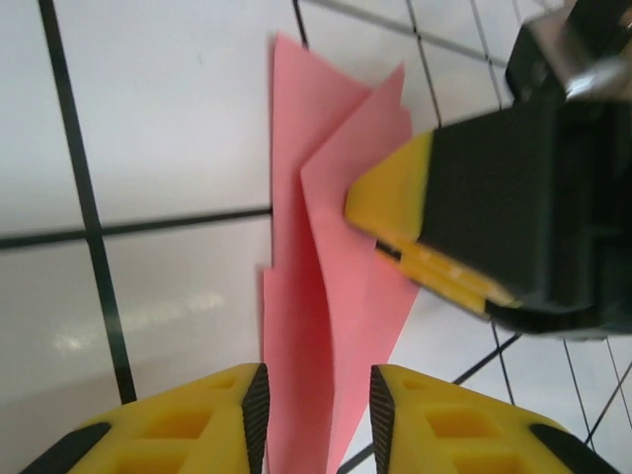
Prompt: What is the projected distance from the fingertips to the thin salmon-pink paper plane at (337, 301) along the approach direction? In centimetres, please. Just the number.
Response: 6

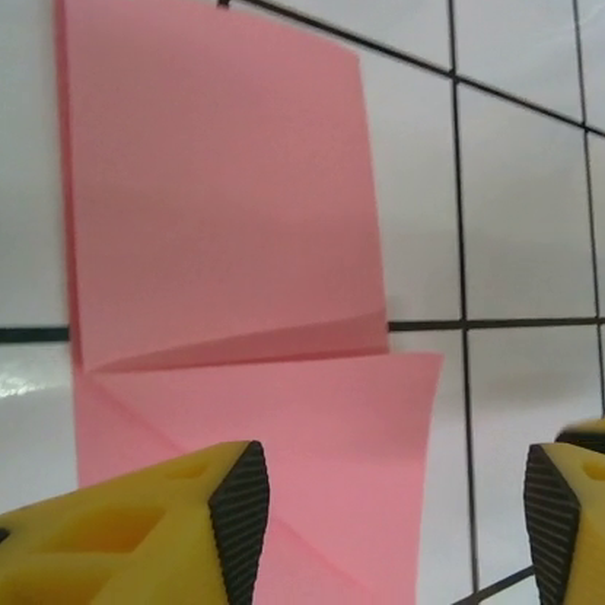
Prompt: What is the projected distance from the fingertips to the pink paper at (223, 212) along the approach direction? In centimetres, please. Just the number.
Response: 8

